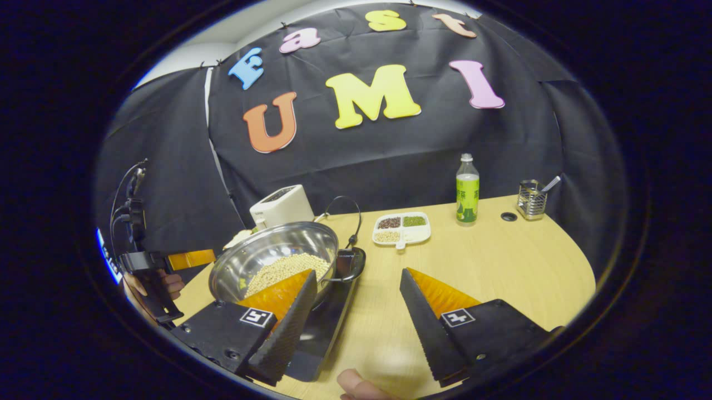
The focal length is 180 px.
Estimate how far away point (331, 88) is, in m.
0.614
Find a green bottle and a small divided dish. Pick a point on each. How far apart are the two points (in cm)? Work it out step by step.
Green bottle: pixel (468, 175), depth ≈ 37.0 cm
Small divided dish: pixel (404, 234), depth ≈ 45.5 cm
Offset across the image ≈ 22.5 cm
Depth offset = 45.5 − 37.0 = 8.5 cm
Distance = √(offset across the image² + depth offset²) = √(22.5² + 8.5²) = 24.1 cm
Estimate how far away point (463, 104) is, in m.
0.505
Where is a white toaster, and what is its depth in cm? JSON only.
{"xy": [282, 207], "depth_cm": 48.6}
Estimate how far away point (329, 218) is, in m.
0.660
